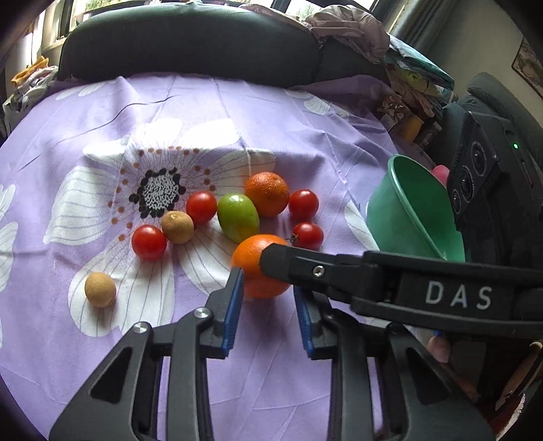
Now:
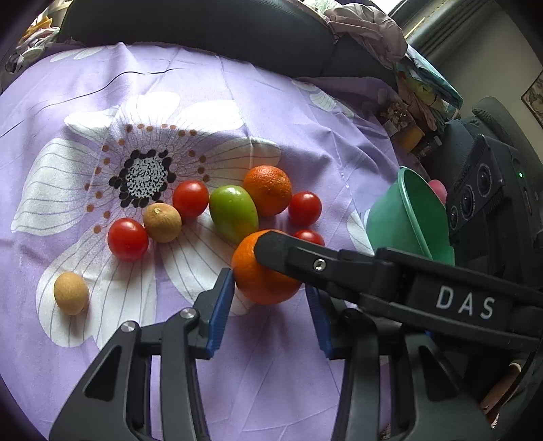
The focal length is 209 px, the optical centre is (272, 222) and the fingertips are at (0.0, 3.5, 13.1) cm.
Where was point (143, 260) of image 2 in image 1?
[162, 259]
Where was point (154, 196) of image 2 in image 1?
[169, 207]
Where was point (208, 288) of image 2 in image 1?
[219, 281]
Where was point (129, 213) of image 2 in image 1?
[149, 222]
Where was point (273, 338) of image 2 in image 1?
[278, 325]
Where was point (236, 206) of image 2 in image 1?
[237, 212]
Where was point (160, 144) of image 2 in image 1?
[169, 163]
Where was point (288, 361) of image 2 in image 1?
[291, 348]
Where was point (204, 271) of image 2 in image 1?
[215, 266]
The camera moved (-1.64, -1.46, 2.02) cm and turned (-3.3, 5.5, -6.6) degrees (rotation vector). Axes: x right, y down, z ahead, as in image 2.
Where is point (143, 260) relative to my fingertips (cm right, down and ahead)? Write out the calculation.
Same point in image 1: (162, 259)
Lens distortion: too large to triangulate
Estimated depth ≈ 11.8 cm
Right of the camera ≈ -8.6 cm
Down from the camera ≈ 2.6 cm
Offset = (right, down, depth) − fingertips = (-8.6, 2.6, 11.8) − (0.0, 3.5, 13.1) = (-8.6, -0.9, -1.3) cm
Between the fingers? no
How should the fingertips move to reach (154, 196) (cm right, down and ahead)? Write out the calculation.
Same point in image 1: (169, 207)
Lens distortion: significant, but it mostly cancels in the depth
Without the rotation = (169, 207) rotated by (3.3, -5.5, 6.6) degrees = (145, 180)
Parallax in y = 180 − 196 = -16 px
Pixels from centre = 180 − 222 = -42 px
Depth = (focal length × move down − pixels from centre × move ahead) ÷ parallax = (209 × (-1.46) − (-42) × 2.02) ÷ (-16) = (-305.14 − (-84.84)) ÷ (-16) = -220.3 ÷ (-16) = 13.8 cm
Right of the camera ≈ -8.8 cm
Down from the camera ≈ -1.9 cm
Offset = (right, down, depth) − fingertips = (-8.8, -1.9, 13.8) − (0.0, 3.5, 13.1) = (-8.8, -5.4, 0.7) cm
Between the fingers? no
